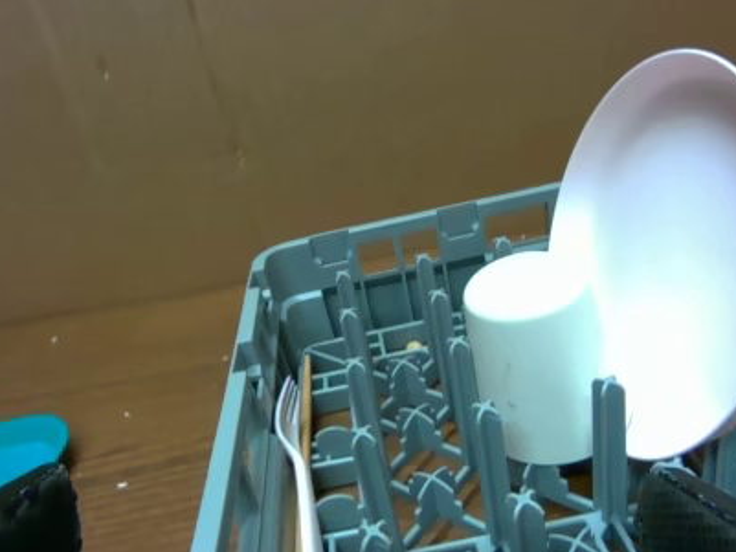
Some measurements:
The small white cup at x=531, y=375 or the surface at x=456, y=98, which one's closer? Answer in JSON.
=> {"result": "small white cup at x=531, y=375"}
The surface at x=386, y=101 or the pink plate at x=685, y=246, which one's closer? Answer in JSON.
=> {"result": "pink plate at x=685, y=246"}
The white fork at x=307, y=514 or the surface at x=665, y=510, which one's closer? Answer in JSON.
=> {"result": "surface at x=665, y=510"}
